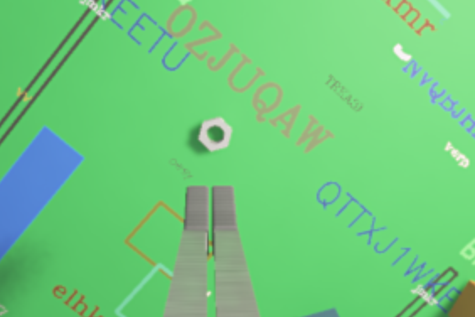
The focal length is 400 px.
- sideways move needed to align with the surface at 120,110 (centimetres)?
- I'd say 6.0 cm left.
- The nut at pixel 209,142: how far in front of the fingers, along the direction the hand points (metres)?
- It's 0.102 m.
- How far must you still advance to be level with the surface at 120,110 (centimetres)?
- Still 12.2 cm.
